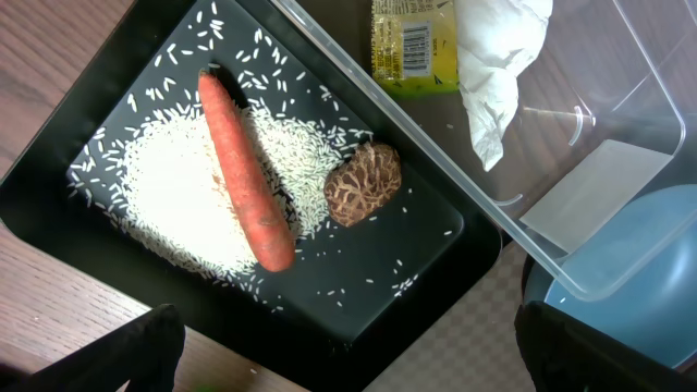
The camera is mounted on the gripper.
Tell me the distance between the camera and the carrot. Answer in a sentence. The distance between the lens and the carrot is 0.229 meters.
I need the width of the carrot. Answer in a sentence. To grasp the carrot, the gripper must open about 0.023 meters.
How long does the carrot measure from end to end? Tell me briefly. At full length, the carrot measures close to 0.132 meters.
